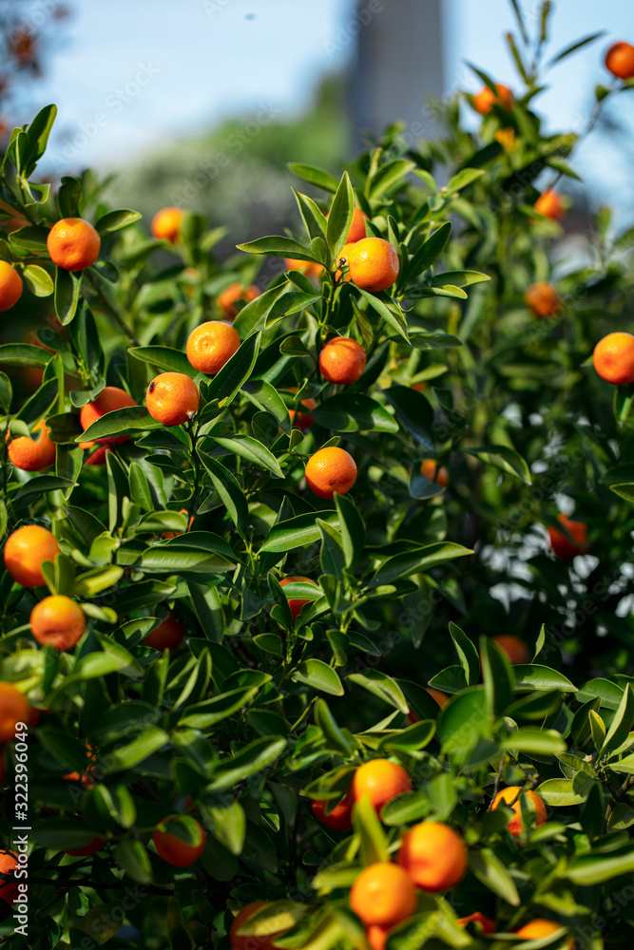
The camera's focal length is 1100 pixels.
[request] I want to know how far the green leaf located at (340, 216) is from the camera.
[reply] 29.6 inches.
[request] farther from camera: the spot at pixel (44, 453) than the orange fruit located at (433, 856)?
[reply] Yes.
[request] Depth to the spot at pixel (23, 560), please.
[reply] 26.3 inches.
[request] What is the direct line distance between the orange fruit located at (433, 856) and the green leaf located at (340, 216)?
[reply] 16.4 inches.
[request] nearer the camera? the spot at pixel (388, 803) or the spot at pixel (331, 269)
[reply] The spot at pixel (388, 803).
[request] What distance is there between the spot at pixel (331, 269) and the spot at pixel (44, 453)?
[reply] 9.5 inches.
